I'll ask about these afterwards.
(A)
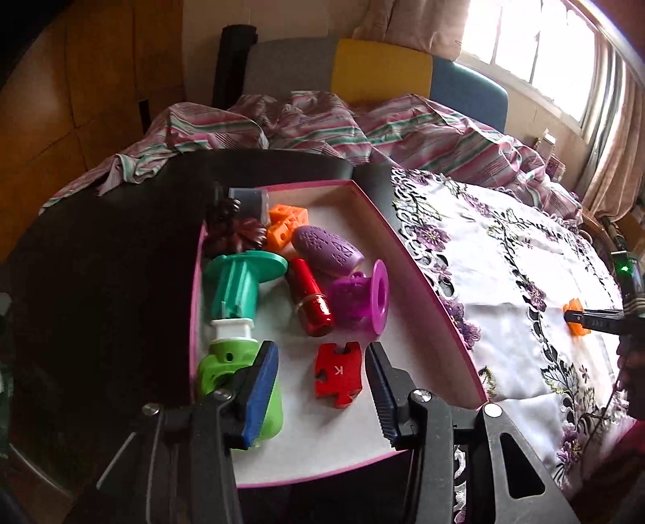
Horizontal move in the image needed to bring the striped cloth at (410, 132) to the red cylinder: left.
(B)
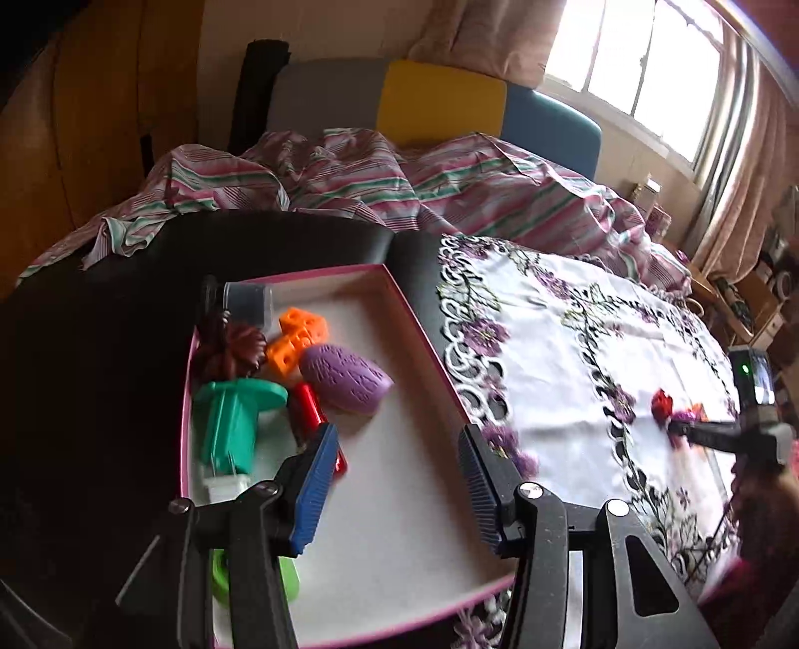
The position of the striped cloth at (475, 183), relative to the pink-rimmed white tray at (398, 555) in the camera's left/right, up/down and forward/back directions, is 18.0 cm to the right, 50.7 cm up and 45.6 cm forward.
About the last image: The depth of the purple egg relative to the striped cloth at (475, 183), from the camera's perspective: closer.
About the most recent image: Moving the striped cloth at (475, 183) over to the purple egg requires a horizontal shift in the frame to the left.
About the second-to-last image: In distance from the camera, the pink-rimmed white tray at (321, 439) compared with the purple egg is closer.
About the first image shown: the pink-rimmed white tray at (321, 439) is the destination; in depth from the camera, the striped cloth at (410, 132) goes closer
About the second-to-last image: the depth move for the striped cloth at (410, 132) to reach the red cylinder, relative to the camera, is closer
